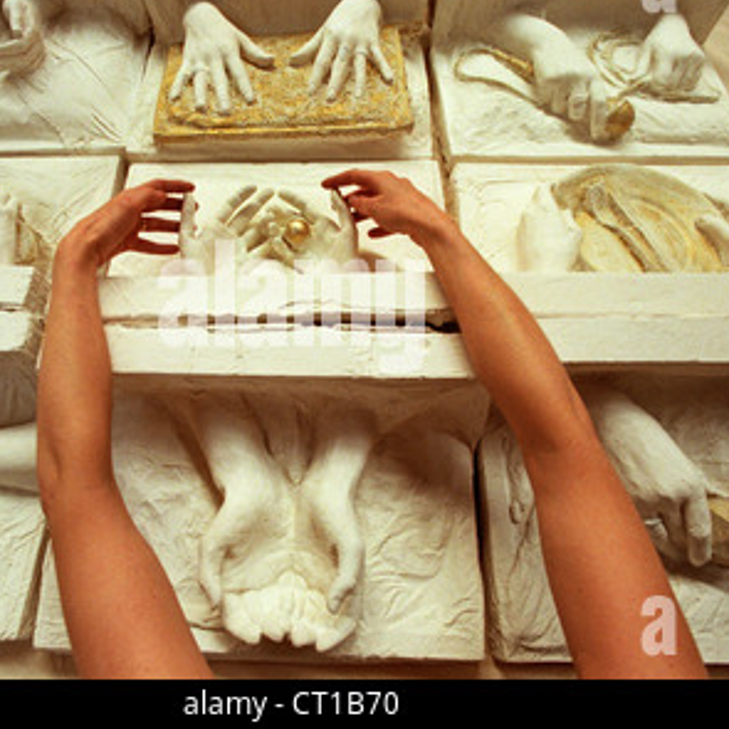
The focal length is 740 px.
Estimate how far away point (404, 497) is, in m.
0.818
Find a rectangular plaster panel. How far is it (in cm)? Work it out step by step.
Location: (386, 512)
Edges: (50, 557), (475, 532)
Size in the image = √((475 - 50)² + (557 - 532)²) = 426 px
Actual size ≈ 46.4 cm
Depth = focal length × actual size / size in the image = 740 × 46.4 / 426 = 80.6 cm
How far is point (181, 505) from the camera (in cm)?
80.8
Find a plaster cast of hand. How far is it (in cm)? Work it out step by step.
Location: (653, 473)
Edges: (599, 386), (707, 559)
Size in the image = √((707 - 599)² + (559 - 386)²) = 204 px
Actual size ≈ 20.6 cm
Depth = focal length × actual size / size in the image = 740 × 20.6 / 204 = 74.7 cm
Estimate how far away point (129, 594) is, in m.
0.576
